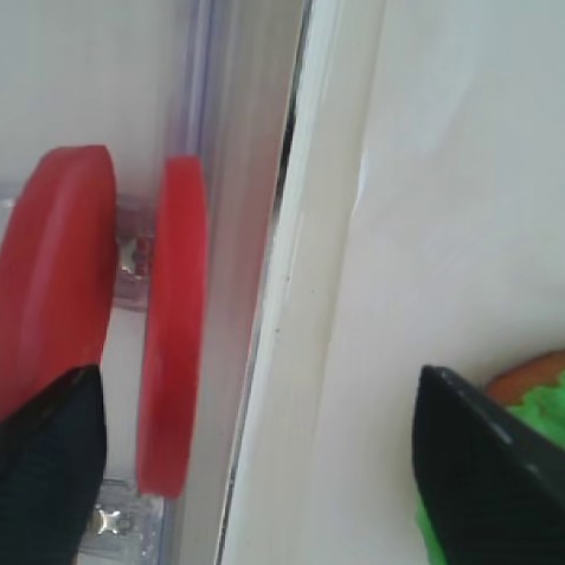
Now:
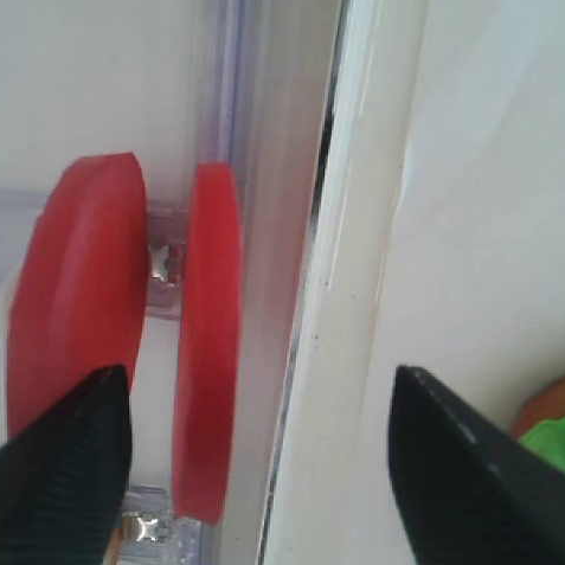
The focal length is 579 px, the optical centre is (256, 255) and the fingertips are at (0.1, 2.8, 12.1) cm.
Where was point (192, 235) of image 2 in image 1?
[160, 222]
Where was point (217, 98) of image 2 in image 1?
[186, 98]
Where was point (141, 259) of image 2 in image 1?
[110, 252]
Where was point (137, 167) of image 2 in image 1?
[109, 160]
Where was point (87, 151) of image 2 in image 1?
[59, 143]
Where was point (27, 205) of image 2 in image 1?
out of view
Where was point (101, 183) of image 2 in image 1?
[75, 171]
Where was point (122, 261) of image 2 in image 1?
[92, 248]
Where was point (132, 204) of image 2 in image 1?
[102, 196]
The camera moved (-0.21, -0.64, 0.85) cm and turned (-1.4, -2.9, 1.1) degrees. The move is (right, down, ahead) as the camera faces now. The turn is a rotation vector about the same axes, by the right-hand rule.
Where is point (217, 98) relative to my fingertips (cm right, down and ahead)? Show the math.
Same point in image 1: (186, 98)
Lens distortion: small, but the shift is too small to rely on once the turn is undone
Estimated depth ≈ 16.2 cm
Right of the camera = (x − centre x) × depth ÷ focal length = (217 − 256) × 16.2 ÷ 579 = -1.1 cm
Down from the camera = (y − centre y) × depth ÷ focal length = (98 − 255) × 16.2 ÷ 579 = -4.4 cm
Offset = (right, down, depth) − fingertips = (-1.1, -4.4, 16.2) − (0.1, 2.8, 12.1) = (-1.2, -7.2, 4.1) cm
Would the fingertips close on that exact spot? no
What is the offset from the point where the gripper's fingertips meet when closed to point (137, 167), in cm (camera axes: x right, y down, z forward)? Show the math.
Same point in image 1: (109, 160)
Lens distortion: small
With the camera's turn undone = (109, 160) rotated by (1.4, 2.9, -1.1) degrees = (137, 149)
Disparity in y = 149 − 167 = -18 px
Pixels from centre = 149 − 255 = -106 px
Depth = (focal length × move down − pixels from centre × move ahead) ÷ disparity = (579 × (-0.64) − (-106) × 0.85) ÷ (-18) = (-370.56 − (-90.1)) ÷ (-18) = -280.46 ÷ (-18) = 15.6 cm
Right of the camera = (x − centre x) × depth ÷ focal length = (137 − 256) × 15.6 ÷ 579 = -3.2 cm
Down from the camera = (y − centre y) × depth ÷ focal length = (167 − 255) × 15.6 ÷ 579 = -2.4 cm
Offset = (right, down, depth) − fingertips = (-3.2, -2.4, 15.6) − (0.1, 2.8, 12.1) = (-3.3, -5.2, 3.5) cm
Would the fingertips close on that exact spot? no
